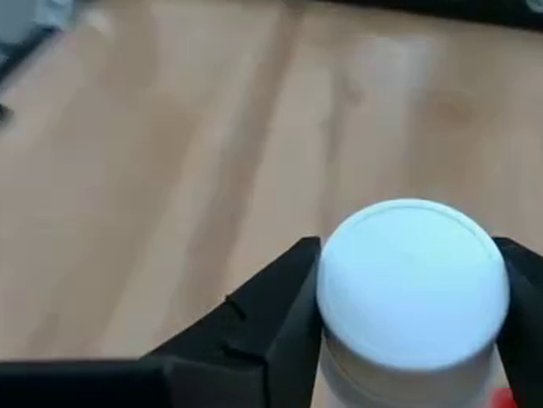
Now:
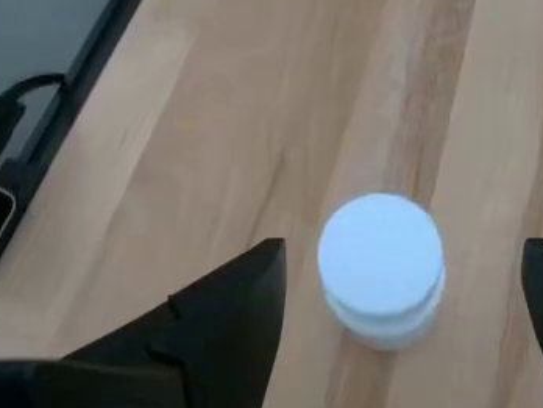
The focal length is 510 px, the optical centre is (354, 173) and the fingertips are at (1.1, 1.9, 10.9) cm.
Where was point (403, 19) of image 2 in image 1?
[194, 185]
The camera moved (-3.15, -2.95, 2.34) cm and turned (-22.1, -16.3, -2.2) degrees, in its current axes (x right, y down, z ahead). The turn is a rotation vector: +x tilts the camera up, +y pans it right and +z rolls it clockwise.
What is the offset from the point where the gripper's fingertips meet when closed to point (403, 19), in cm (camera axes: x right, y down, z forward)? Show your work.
Match in image 1: (194, 185)
Lens distortion: small
Without the rotation = (194, 185) rotated by (22.1, 16.3, 2.2) degrees = (344, -21)
Parallax in x = 344 - 403 = -59 px
Pixels from centre = 344 - 354 = -10 px
Depth = (focal length · move right - pixels from centre · move ahead) / parallax = (510 · (-3.15) - (-10) · 2.34) / (-59) = (-1606.5 - (-23.4)) / (-59) = -1583.1 / (-59) = 26.8 cm
Right of the camera = (x - centre x) · depth / focal length = (403 - 354) · 26.8 / 510 = 2.6 cm
Down from the camera = (y - centre y) · depth / focal length = (19 - 173) · 26.8 / 510 = -8.1 cm
Offset = (right, down, depth) - fingertips = (2.6, -8.1, 26.8) - (1.1, 1.9, 10.9) = (1.5, -10.0, 15.9) cm
Is that point where the fingertips would close? no
